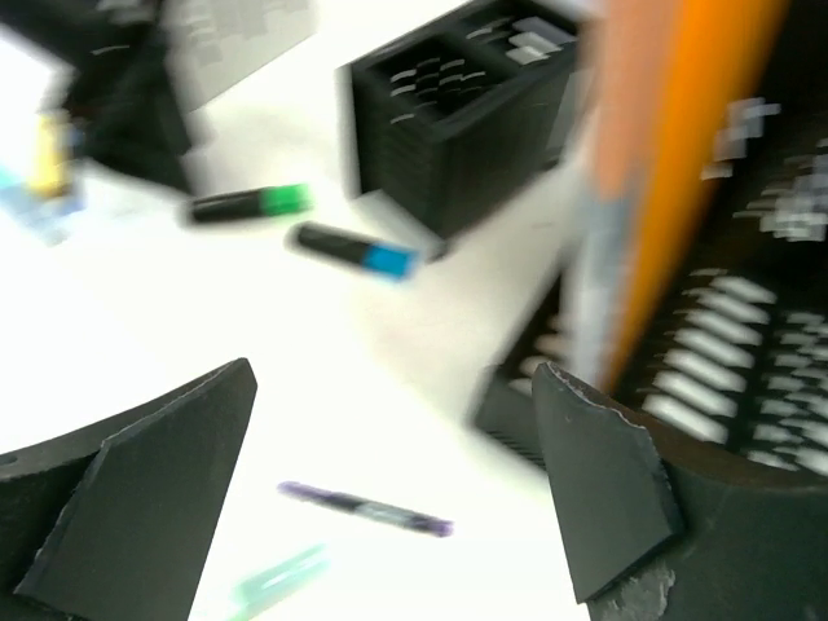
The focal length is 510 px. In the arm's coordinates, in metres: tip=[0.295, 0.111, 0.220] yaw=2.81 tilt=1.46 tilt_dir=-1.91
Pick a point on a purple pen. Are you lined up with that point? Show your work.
Purple pen: pixel (378, 511)
Where the gripper would land if it went straight down: (393, 519)
Error right in the picture ≈ -0.010 m
Error up in the picture ≈ 0.005 m
Picture right, in the arm's axes = (cos(yaw), sin(yaw)) = (cos(2.81), sin(2.81)) = (-0.946, 0.326)
Picture up, in the arm's axes = (-sin(yaw), cos(yaw)) = (-0.326, -0.946)
Move = error right × picture right + error up × picture up = -0.010 × (-0.946, 0.326) + 0.005 × (-0.326, -0.946) = (0.008, -0.008) m
Target = tip + move = (0.295, 0.111) + (0.008, -0.008) = (0.303, 0.103) m
Distance to move = √(0.008² + (-0.008)²) = 0.011 m
Lined up (within 0.02 m)? 0.011 < 0.02, so yes
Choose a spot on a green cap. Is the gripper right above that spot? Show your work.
Green cap: pixel (289, 199)
Where the gripper would land if it went straight down: (393, 519)
Error right in the picture ≈ -0.098 m
Error up in the picture ≈ 0.258 m
Picture right, in the arm's axes = (cos(yaw), sin(yaw)) = (cos(2.81), sin(2.81)) = (-0.946, 0.326)
Picture up, in the arm's axes = (-sin(yaw), cos(yaw)) = (-0.326, -0.946)
Move = error right × picture right + error up × picture up = -0.098 × (-0.946, 0.326) + 0.258 × (-0.326, -0.946) = (0.009, -0.276) m
Target = tip + move = (0.295, 0.111) + (0.009, -0.276) = (0.304, -0.165) m
Distance to move = √(0.009² + (-0.276)²) = 0.276 m
Lined up (within 0.02 m)? 0.276 ≥ 0.02, so no
